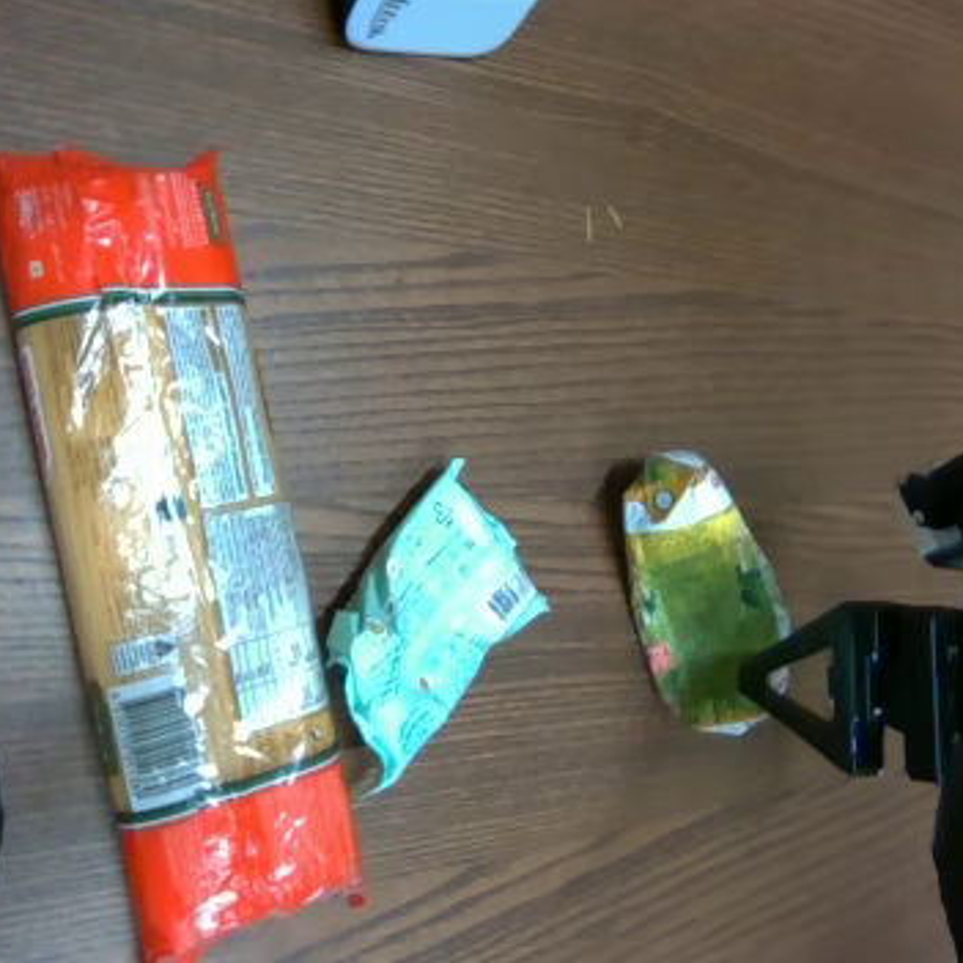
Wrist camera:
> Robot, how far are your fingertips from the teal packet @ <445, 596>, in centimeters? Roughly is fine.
Measured at the fingertips, my distance to the teal packet @ <445, 596> is 28 centimeters.
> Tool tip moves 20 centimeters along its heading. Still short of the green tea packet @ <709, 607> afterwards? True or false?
true
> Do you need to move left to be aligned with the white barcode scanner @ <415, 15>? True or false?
true
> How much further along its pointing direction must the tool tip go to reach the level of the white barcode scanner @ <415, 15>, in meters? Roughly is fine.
Depth-wise, along the approach, the white barcode scanner @ <415, 15> lies in front of the fingers by 0.38 meters.
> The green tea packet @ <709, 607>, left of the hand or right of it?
With respect to the fingers, the green tea packet @ <709, 607> is located on the right.
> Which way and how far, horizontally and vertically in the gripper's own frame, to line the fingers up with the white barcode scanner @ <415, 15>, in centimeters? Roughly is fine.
Aligning the claw with the white barcode scanner @ <415, 15> in gripper coordinates takes 2 centimeters to the left and 8 centimeters up.
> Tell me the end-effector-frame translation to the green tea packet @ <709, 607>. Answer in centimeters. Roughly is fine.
Measured from the fingertips in the tool frame, the green tea packet @ <709, 607> lies 12 centimeters to the right, 17 centimeters down and 28 centimeters forward.
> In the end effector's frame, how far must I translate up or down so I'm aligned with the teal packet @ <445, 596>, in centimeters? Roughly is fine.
The up/down offset of the teal packet @ <445, 596> from the tool axis, in gripper coordinates, is 14 centimeters down.
